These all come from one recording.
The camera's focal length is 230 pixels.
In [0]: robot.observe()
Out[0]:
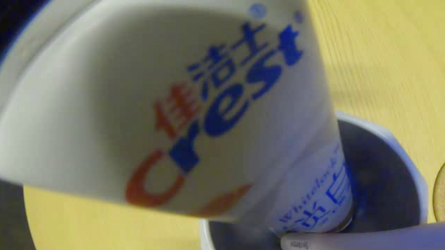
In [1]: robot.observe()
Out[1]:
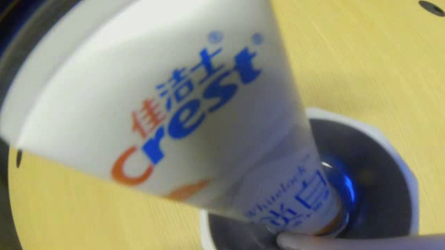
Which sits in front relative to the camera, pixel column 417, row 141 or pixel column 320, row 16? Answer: Depth-wise, of pixel column 417, row 141 and pixel column 320, row 16, the nearer is pixel column 417, row 141.
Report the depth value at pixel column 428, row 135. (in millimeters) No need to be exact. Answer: The estimated depth of pixel column 428, row 135 from the camera is 182 millimetres.
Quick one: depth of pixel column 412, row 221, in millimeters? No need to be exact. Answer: Pixel column 412, row 221 sits 53 millimetres from the camera.
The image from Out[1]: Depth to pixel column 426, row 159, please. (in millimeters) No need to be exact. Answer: Along the camera's viewing axis, pixel column 426, row 159 is 171 millimetres out.
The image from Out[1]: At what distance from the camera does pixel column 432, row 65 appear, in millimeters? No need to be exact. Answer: The estimated depth of pixel column 432, row 65 from the camera is 220 millimetres.
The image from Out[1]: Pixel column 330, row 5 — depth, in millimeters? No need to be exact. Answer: The z-distance from the camera to pixel column 330, row 5 is 324 millimetres.
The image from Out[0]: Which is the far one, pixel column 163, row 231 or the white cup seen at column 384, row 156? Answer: As for pixel column 163, row 231 and the white cup seen at column 384, row 156, the farther away is pixel column 163, row 231.
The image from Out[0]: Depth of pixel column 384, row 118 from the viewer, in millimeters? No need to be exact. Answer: In camera coordinates, pixel column 384, row 118 has a depth of 167 millimetres.
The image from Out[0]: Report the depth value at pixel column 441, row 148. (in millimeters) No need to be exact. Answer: Pixel column 441, row 148 has a depth from the camera of 133 millimetres.
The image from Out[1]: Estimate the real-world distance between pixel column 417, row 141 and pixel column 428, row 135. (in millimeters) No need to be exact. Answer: From pixel column 417, row 141 to pixel column 428, row 135 it is 21 millimetres.
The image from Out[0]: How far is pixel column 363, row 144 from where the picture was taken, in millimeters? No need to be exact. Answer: The photo places pixel column 363, row 144 at a depth of 79 millimetres.
